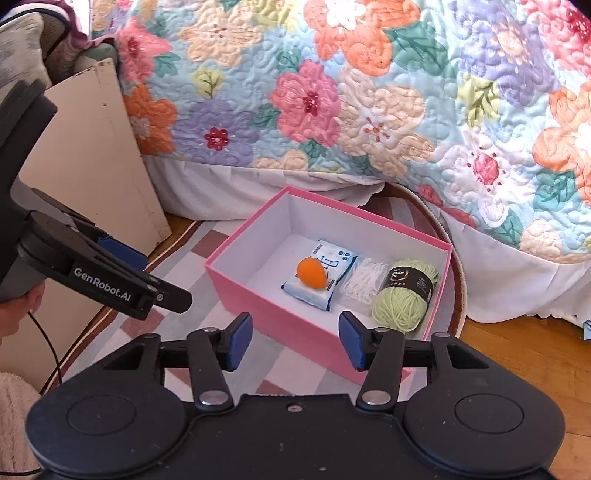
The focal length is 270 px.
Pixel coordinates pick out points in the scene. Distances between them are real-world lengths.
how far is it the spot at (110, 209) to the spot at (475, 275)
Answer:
612 mm
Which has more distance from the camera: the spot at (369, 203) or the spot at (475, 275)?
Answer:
The spot at (369, 203)
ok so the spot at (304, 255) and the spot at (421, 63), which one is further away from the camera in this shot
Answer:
The spot at (304, 255)
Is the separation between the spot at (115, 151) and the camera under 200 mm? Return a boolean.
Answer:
False
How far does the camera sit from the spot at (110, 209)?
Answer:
397 mm
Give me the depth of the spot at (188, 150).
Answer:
471 mm
